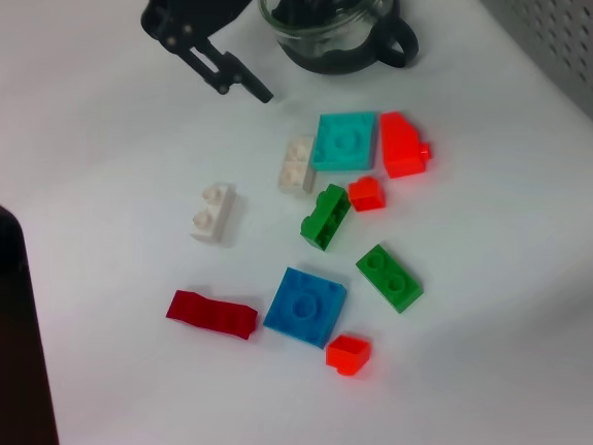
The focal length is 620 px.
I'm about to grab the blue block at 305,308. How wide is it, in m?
about 0.033 meters
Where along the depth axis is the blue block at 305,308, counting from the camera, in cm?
about 30.1 centimeters
